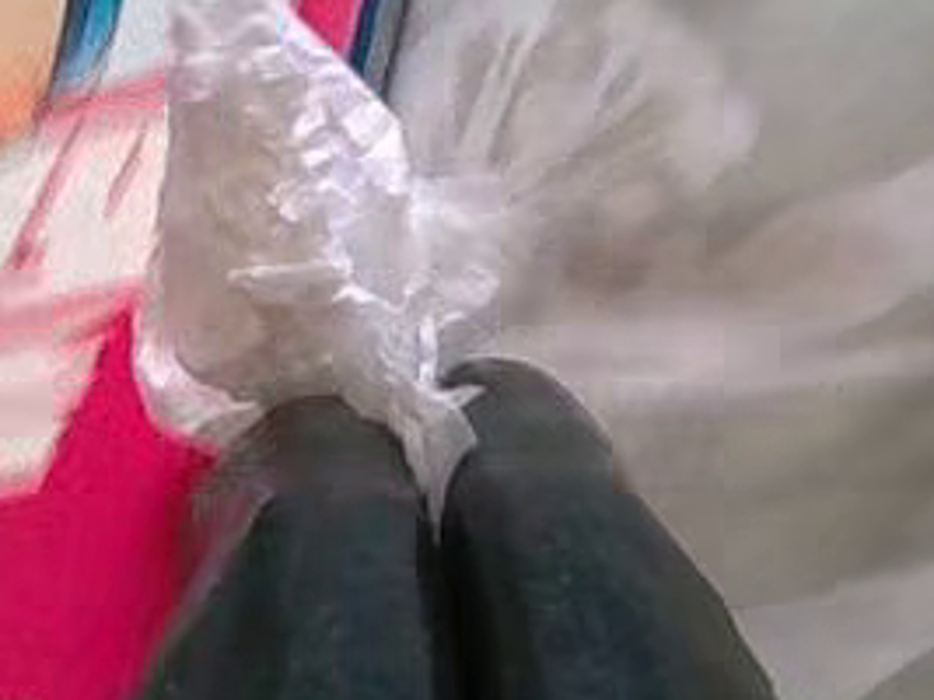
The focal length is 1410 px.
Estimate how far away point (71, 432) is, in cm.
11.6
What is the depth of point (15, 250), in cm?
12.4
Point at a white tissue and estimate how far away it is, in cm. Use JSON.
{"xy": [323, 271], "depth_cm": 10.1}
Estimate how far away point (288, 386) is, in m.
0.103
